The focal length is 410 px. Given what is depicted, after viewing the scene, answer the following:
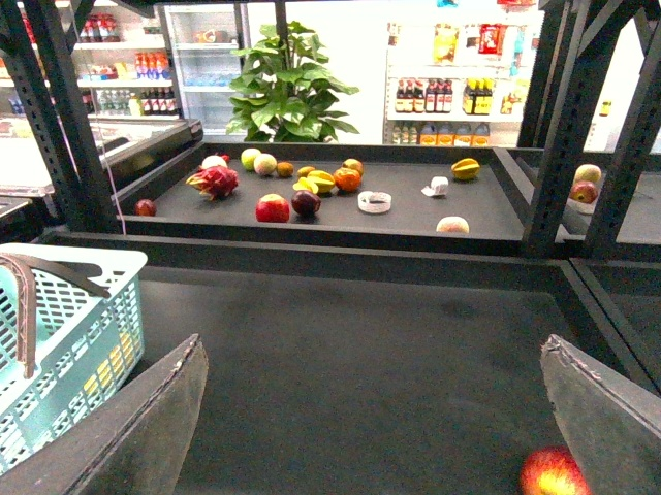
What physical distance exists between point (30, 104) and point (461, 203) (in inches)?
42.65

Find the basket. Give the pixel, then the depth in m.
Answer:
(94, 309), 0.522 m

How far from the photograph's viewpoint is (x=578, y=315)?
71.7cm

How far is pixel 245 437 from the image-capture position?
22.27 inches

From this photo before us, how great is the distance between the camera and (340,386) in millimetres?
639

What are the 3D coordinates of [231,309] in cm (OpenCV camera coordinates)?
(-19.4, 11.3, 80.3)

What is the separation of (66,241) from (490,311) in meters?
0.94

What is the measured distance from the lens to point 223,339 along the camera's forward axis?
733 millimetres

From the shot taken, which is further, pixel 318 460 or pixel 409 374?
pixel 409 374

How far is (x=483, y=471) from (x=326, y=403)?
0.746 ft

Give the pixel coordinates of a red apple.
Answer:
(553, 471)

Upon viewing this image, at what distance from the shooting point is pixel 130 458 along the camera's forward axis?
0.07 metres

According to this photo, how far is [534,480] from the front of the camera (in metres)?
0.46

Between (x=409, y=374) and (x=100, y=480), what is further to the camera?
(x=409, y=374)

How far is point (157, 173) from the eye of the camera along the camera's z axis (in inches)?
51.48

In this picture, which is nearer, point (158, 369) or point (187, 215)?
point (158, 369)

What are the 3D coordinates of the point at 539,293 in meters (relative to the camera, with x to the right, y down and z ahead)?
(0.418, 0.082, 0.820)

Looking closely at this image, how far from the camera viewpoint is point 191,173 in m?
1.47

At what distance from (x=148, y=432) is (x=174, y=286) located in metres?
0.86
